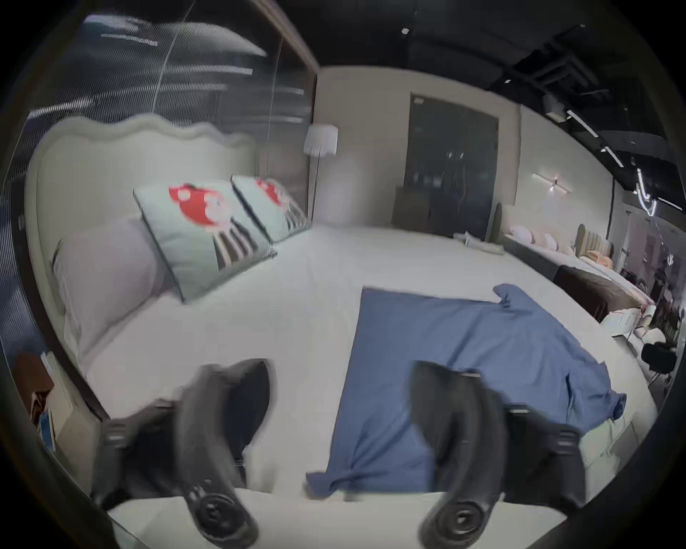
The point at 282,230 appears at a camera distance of 0.935m.
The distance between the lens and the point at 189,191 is 0.487m.
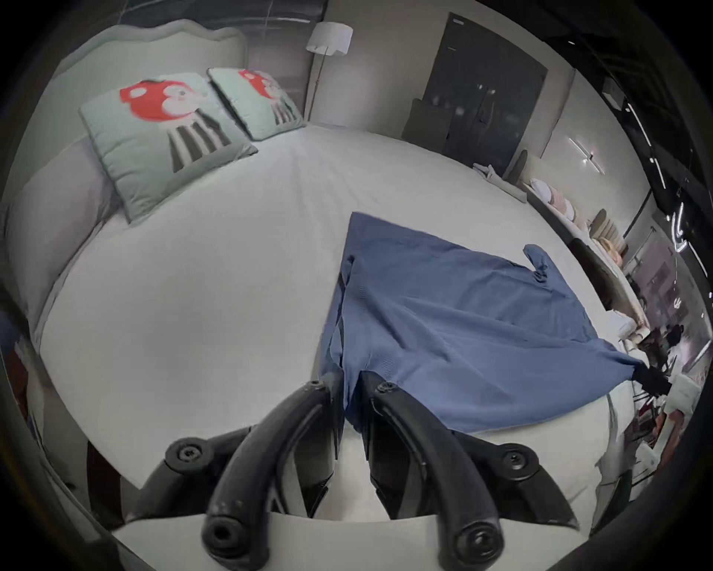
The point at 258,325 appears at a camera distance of 0.190m.
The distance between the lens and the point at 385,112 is 1.944m.
